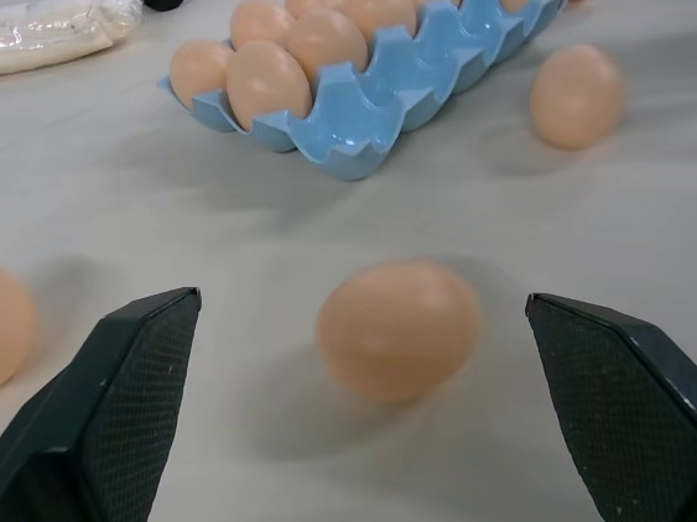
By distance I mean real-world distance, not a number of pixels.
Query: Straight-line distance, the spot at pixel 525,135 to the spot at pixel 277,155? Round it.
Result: Approx. 13 centimetres
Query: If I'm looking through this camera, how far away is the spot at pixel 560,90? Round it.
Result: Approx. 22 centimetres
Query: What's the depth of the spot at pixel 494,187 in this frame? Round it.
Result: Approx. 22 centimetres
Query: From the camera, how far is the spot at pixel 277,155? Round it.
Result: Approx. 26 centimetres
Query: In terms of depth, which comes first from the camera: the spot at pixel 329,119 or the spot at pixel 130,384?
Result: The spot at pixel 130,384
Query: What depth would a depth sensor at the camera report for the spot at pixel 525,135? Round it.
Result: Approx. 25 centimetres
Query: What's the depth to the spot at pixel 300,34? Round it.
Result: Approx. 24 centimetres
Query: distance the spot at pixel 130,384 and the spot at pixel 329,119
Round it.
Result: Approx. 19 centimetres
